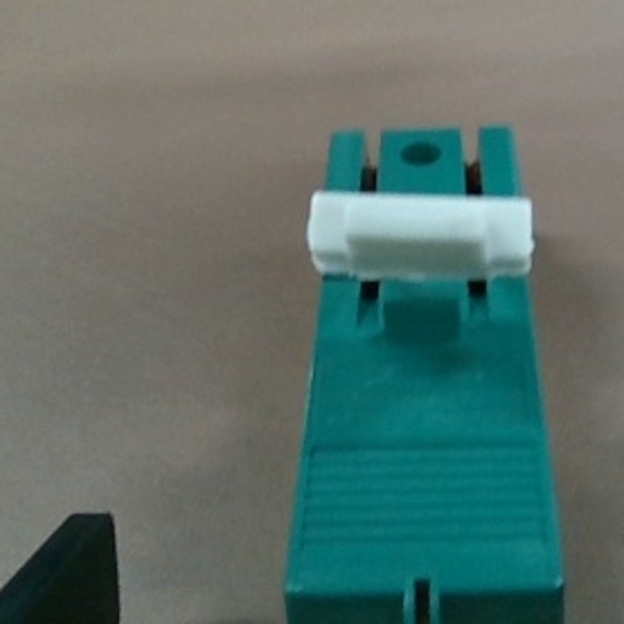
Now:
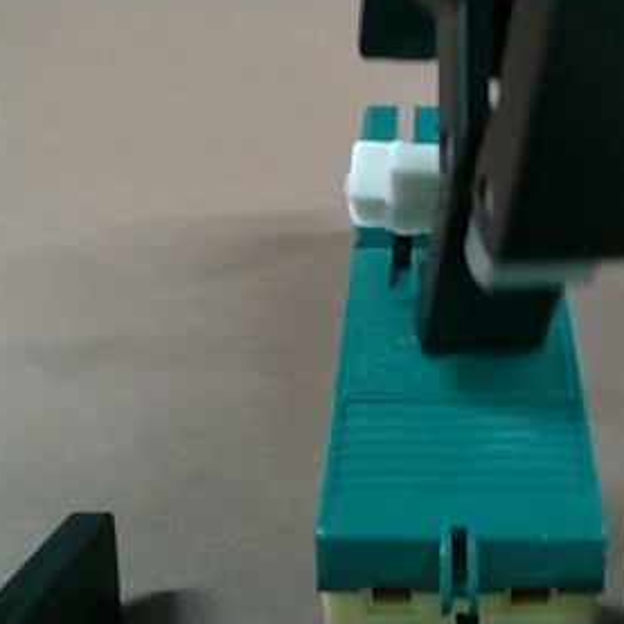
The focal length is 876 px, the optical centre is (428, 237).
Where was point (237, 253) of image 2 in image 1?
[214, 269]
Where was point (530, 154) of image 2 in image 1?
moved
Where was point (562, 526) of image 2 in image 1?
[520, 576]
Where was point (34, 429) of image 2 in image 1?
[18, 463]
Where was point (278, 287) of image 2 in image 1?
[254, 305]
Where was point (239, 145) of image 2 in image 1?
[215, 150]
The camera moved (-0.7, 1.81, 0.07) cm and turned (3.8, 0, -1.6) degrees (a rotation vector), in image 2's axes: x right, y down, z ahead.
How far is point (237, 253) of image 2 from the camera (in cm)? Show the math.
Match in image 1: (214, 269)
Lens distortion: small
With the camera's turn undone = (214, 269) rotated by (-3.8, 0, 1.6) degrees = (211, 321)
Disparity in y = 321 - 253 = 68 px
Pixels from centre = 321 - 237 = 84 px
Depth = (focal length * move down - pixels from centre * move ahead) / disparity = (876 * 1.81 - 84 * 0.07) / 68 = (1585.56 - 5.88) / 68 = 1579.68 / 68 = 23.2 cm
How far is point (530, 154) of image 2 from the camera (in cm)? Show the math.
Match in image 1: it moved, so can't triangulate
Estimated depth: about 10.7 cm
